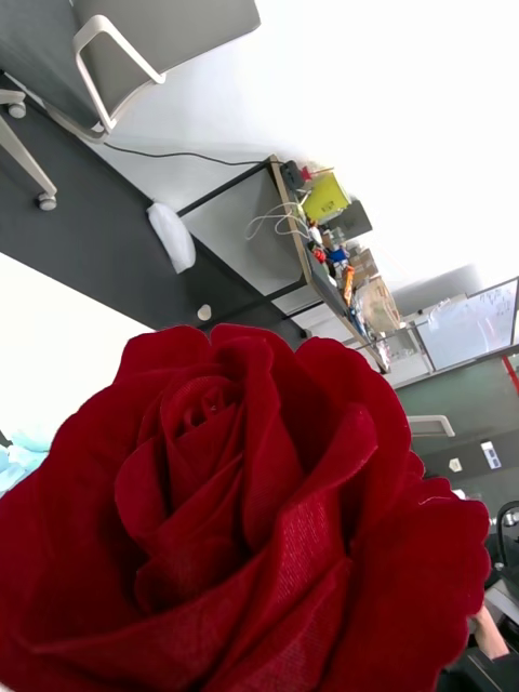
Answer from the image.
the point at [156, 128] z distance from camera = 1.89m.
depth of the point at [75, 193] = 1.75m.
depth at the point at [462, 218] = 2.82m.
